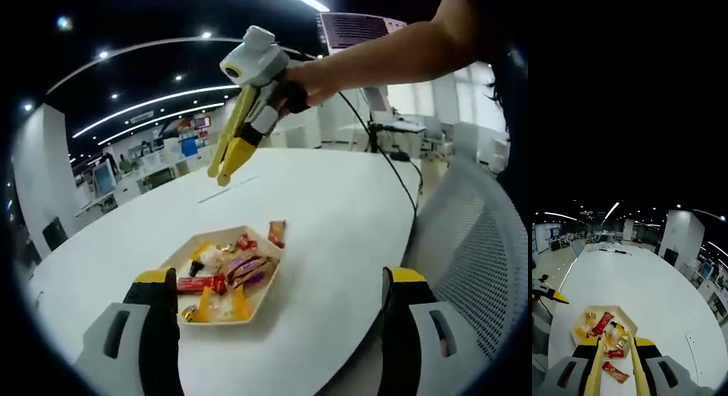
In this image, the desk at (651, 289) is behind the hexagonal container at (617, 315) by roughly 7.4 inches.
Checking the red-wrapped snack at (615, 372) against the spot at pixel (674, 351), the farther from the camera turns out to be the spot at pixel (674, 351).
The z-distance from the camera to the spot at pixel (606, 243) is 46.7 inches.
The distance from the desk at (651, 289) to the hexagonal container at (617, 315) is 11.1 inches.
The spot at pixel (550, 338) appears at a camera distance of 7.1 inches.
